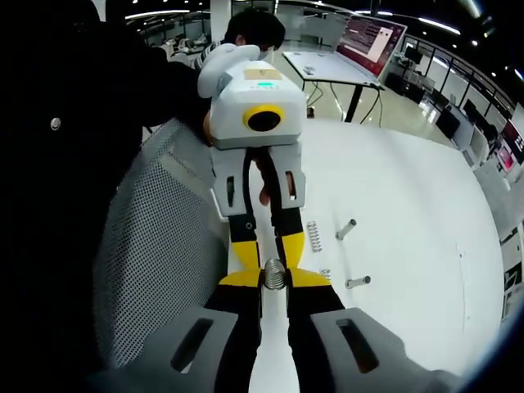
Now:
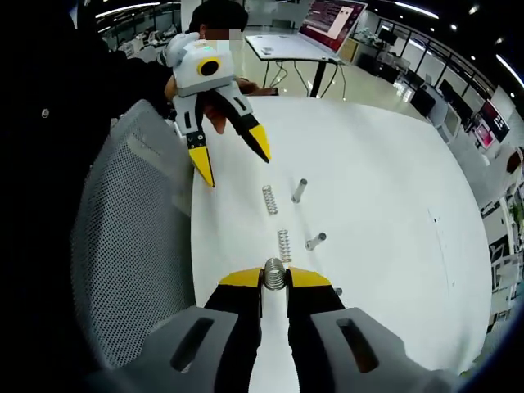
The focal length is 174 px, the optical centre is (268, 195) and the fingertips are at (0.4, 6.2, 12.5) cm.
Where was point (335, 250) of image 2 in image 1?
[372, 289]
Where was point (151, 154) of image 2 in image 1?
[186, 173]
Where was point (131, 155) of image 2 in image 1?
[164, 177]
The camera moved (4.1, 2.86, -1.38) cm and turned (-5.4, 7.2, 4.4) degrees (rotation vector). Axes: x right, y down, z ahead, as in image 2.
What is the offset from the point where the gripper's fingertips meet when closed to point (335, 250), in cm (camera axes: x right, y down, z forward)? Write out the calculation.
In image 1: (372, 289)
Lens distortion: too large to triangulate
Depth: about 26.7 cm
Right of the camera: about 11.3 cm
Down from the camera: about 9.4 cm
From the fingertips = (right, down, depth) - fingertips = (11.3, 9.4, 26.7) - (0.4, 6.2, 12.5) = (10.9, 3.2, 14.2) cm
Between the fingers? no
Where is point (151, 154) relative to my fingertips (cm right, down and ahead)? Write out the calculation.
In image 1: (186, 173)
Lens distortion: too large to triangulate
Depth: about 23.5 cm
Right of the camera: about -19.4 cm
Down from the camera: about -6.8 cm
From the fingertips = (right, down, depth) - fingertips = (-19.4, -6.8, 23.5) - (0.4, 6.2, 12.5) = (-19.8, -13.0, 11.0) cm
Between the fingers? no
